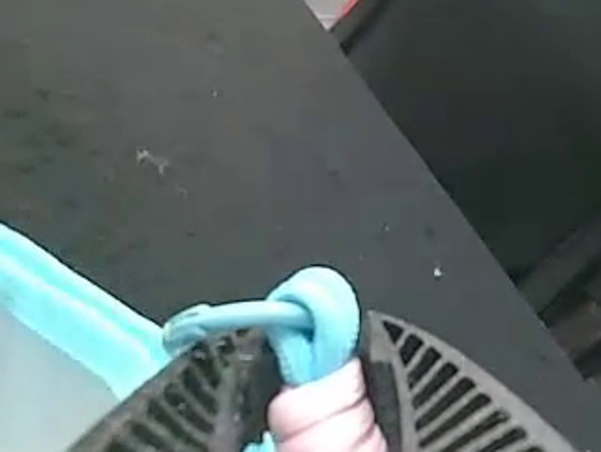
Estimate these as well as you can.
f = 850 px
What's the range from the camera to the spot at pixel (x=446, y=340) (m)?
0.49 metres
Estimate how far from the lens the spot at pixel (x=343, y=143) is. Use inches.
22 inches
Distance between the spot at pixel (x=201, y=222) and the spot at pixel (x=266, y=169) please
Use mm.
64 millimetres
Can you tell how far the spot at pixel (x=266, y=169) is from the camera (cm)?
51 centimetres
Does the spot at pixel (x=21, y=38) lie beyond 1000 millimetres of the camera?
No
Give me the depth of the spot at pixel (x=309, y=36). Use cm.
61 centimetres
